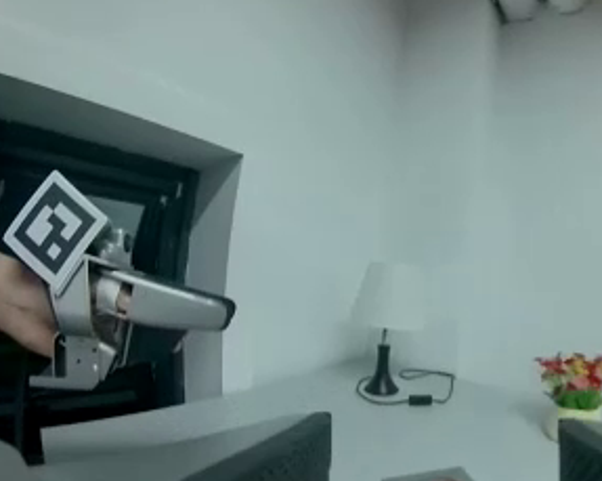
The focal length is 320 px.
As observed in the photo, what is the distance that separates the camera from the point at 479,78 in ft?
3.259

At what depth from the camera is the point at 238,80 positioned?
864mm

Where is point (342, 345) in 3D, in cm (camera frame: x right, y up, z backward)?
(13.4, -37.5, -111.6)

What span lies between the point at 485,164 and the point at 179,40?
1043 mm

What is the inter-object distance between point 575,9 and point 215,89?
1.474m

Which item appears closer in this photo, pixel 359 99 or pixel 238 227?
pixel 238 227

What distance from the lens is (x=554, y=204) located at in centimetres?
87.6

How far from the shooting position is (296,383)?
0.905 m

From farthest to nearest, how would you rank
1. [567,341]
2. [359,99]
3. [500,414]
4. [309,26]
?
[359,99] → [309,26] → [567,341] → [500,414]

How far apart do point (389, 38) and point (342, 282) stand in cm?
105.6

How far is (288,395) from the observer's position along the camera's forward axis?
80.7cm

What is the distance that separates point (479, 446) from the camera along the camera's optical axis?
1.548ft

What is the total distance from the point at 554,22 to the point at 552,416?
157.9 centimetres

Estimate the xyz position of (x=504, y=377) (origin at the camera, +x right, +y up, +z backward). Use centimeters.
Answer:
(70.4, -51.0, -91.9)

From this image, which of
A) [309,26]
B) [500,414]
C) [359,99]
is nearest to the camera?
[500,414]

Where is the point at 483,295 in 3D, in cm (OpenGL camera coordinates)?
(62.1, -19.1, -96.3)

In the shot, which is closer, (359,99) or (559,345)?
(559,345)

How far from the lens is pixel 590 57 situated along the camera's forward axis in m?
0.810

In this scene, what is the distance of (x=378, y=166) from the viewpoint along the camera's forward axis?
1.226m

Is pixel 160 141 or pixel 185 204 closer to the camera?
pixel 160 141

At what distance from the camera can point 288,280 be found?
979mm

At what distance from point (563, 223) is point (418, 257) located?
1.814 feet

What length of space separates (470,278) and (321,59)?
89.7 cm
